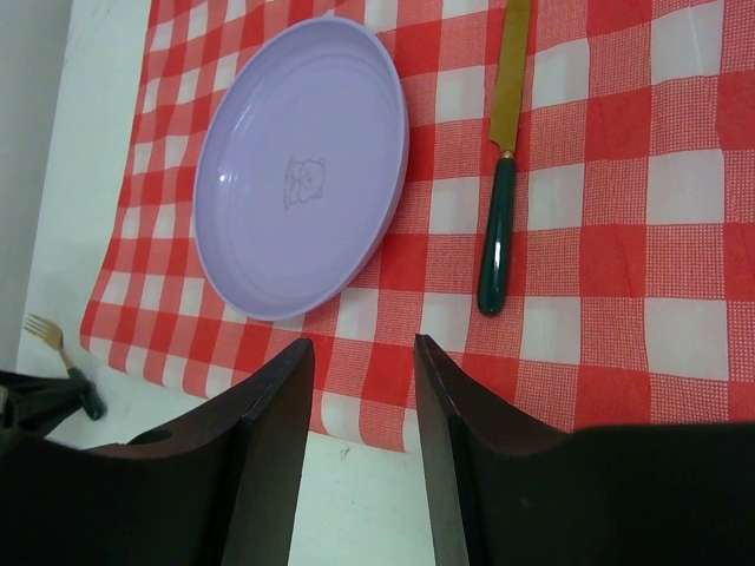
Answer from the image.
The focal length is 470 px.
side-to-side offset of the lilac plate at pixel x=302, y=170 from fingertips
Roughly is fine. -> left 5 centimetres
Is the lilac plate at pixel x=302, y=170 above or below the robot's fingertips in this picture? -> above
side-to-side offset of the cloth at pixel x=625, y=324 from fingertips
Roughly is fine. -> right 11 centimetres
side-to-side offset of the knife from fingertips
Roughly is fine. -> right 7 centimetres
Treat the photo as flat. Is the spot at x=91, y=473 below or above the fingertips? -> below
